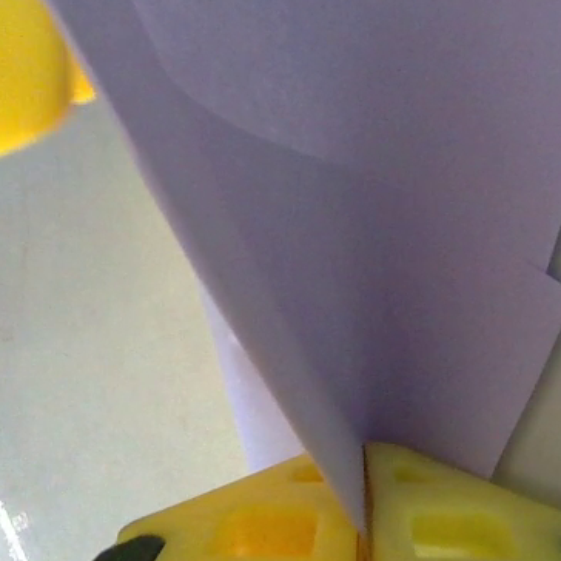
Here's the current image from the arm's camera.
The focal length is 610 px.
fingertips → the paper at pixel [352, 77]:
0.059 m
